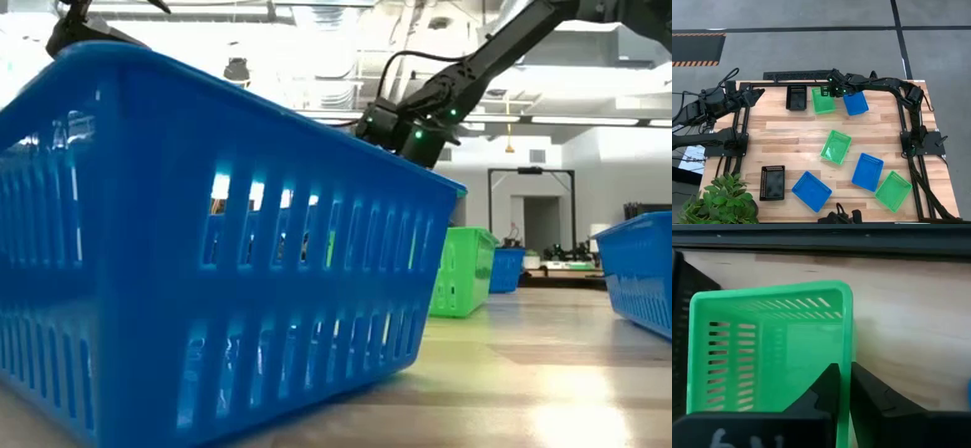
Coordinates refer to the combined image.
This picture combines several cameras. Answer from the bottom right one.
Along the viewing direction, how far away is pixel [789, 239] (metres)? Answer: 0.167 m from the camera.
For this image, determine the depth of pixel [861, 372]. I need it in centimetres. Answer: Roughly 9.1 cm.
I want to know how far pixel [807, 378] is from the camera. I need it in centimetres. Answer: About 16.8 cm.
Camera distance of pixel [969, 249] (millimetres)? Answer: About 123 mm.
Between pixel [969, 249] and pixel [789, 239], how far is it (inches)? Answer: 5.1 in
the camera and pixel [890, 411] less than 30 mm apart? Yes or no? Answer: No.
